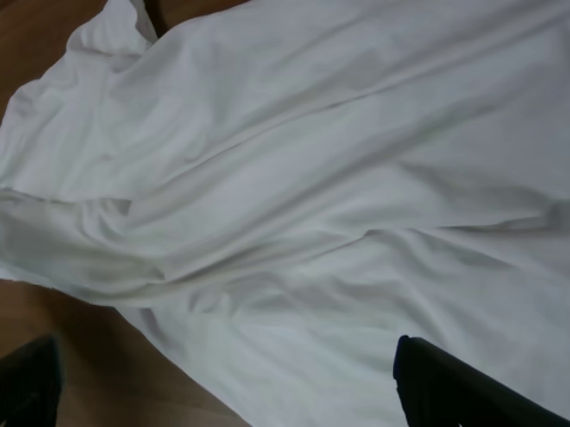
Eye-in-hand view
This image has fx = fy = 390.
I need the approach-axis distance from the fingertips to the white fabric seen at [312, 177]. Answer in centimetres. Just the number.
20.4

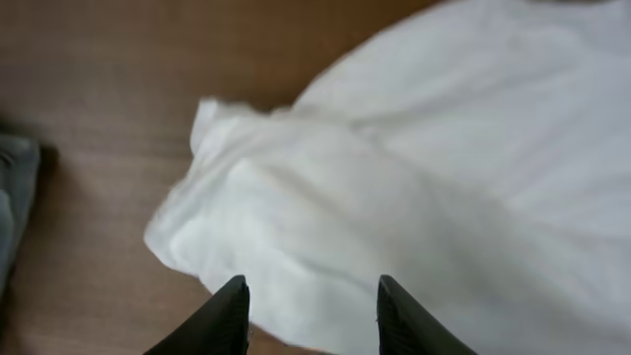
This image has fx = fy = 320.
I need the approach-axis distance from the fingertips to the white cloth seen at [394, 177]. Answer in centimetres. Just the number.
10.4

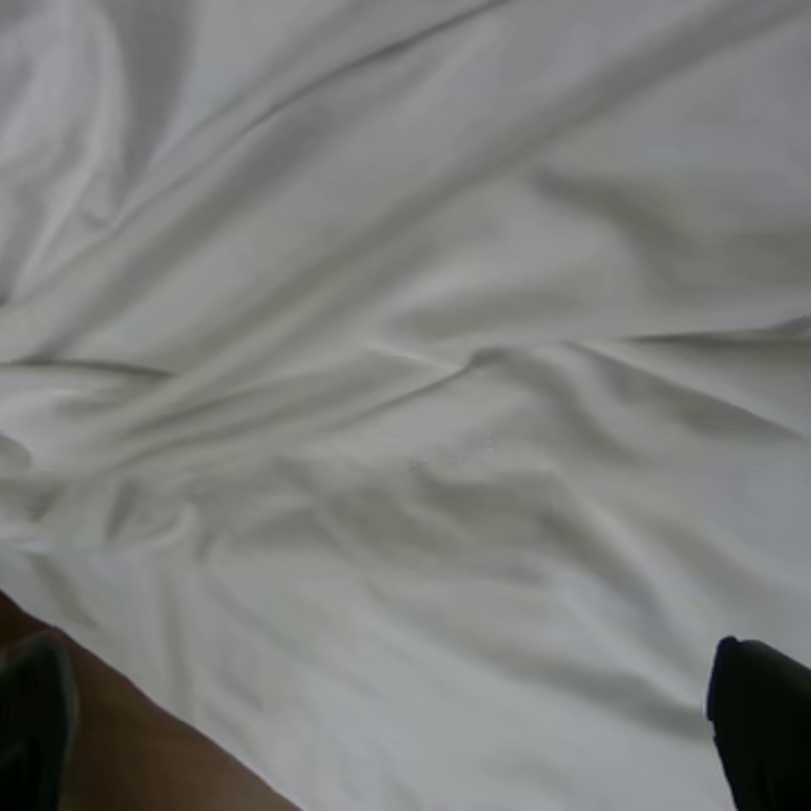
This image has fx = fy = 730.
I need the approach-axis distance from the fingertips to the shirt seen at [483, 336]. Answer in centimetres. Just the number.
13.1

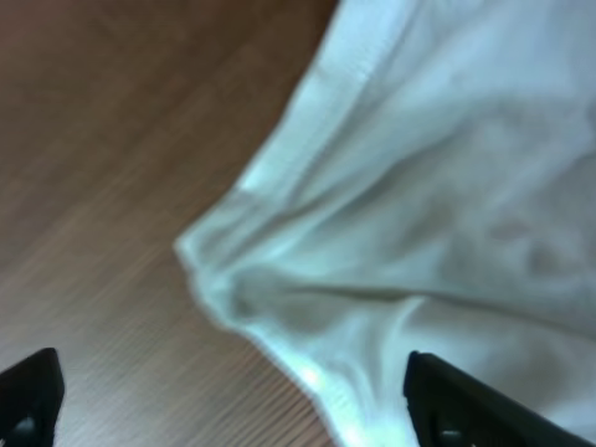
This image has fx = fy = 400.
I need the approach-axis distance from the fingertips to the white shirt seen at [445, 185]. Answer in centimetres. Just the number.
5.1

